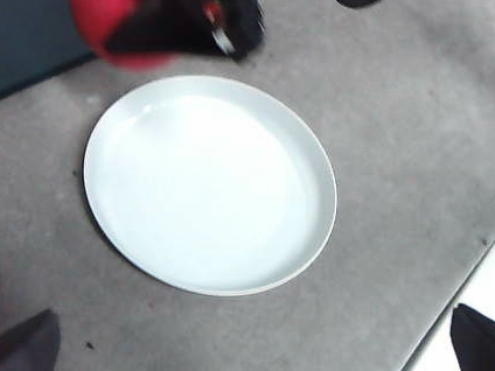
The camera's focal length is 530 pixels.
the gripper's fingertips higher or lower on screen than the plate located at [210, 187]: Lower.
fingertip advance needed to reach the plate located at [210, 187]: 27 cm.
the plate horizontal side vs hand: Left.
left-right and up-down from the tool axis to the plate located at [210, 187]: Left 4 cm, then down 6 cm.
